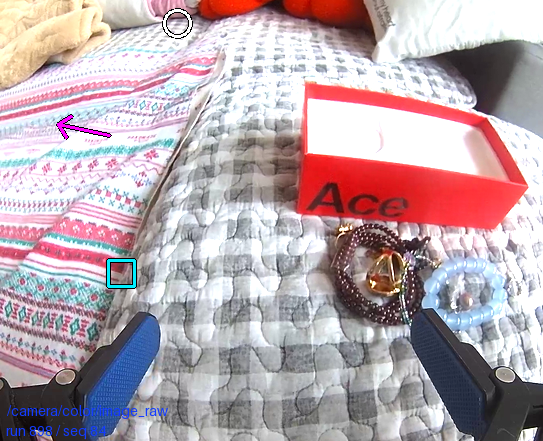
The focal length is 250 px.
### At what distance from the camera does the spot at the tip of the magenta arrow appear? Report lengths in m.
0.386

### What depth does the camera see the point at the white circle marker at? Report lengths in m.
0.642

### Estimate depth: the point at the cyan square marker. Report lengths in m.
0.247

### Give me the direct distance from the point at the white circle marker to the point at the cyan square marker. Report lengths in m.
0.713

